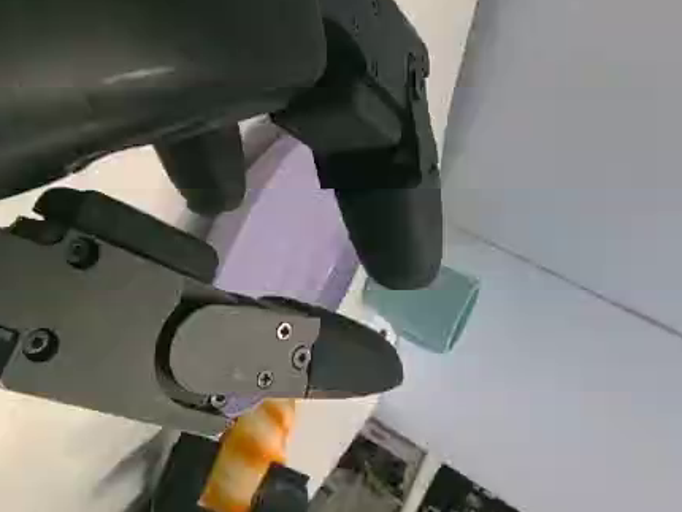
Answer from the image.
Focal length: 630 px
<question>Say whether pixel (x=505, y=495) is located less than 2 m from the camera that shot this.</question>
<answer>Yep.</answer>
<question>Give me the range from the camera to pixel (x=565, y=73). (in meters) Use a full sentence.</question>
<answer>From the viewpoint of this photo, pixel (x=565, y=73) is 0.573 m away.</answer>
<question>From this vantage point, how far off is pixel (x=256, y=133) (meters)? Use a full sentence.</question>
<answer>Relative to the camera, pixel (x=256, y=133) sits at a depth of 0.326 m.</answer>
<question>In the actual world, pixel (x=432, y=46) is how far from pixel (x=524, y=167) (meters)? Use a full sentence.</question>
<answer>Taking depth into account, pixel (x=432, y=46) and pixel (x=524, y=167) are 0.192 m apart.</answer>
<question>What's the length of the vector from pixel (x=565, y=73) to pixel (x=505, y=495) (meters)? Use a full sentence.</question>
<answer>In the real scene, pixel (x=565, y=73) and pixel (x=505, y=495) are separated by 0.669 m, point to point.</answer>
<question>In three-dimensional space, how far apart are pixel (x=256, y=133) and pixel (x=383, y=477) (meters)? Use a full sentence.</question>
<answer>Taking depth into account, pixel (x=256, y=133) and pixel (x=383, y=477) are 2.813 m apart.</answer>
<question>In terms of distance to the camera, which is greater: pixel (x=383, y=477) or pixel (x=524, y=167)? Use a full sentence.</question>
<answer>Between pixel (x=383, y=477) and pixel (x=524, y=167), the more distant from the lens is pixel (x=383, y=477).</answer>
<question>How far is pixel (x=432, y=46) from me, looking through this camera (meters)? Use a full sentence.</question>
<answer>Seen from the camera, pixel (x=432, y=46) lies at a depth of 0.522 m.</answer>
